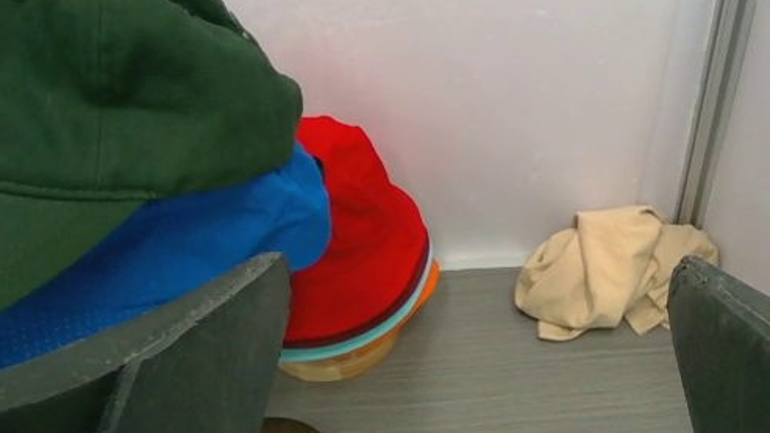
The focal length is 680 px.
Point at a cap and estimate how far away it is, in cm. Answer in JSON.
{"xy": [88, 96], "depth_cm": 29.2}
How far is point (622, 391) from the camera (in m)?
0.71
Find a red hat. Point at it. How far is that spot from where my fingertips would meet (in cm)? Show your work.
Where the fingertips would meet: at (473, 269), depth ≈ 14.9 cm
Red hat: at (350, 291), depth ≈ 63.0 cm
Ahead = object depth - fingertip depth = 63.0 - 14.9 = 48.1 cm
Right of the fingertips ≈ -12.4 cm
Down from the fingertips ≈ 7.9 cm
Distance = sqrt(ahead^2 + right^2 + down^2) = sqrt(48.1^2 + (-12.4)^2 + 7.9^2) = 50.3 cm
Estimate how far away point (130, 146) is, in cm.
30.2
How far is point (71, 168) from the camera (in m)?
0.29
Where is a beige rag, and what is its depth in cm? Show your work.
Pixel: (594, 280)
Opposite edges: (610, 210), (619, 320)
Apparent span = sqrt((619 - 610)^2 + (320 - 210)^2) = 110 px
Actual span ≈ 12.7 cm
Depth = focal length * actual span / apparent span = 680 * 12.7 / 110 = 78.5 cm
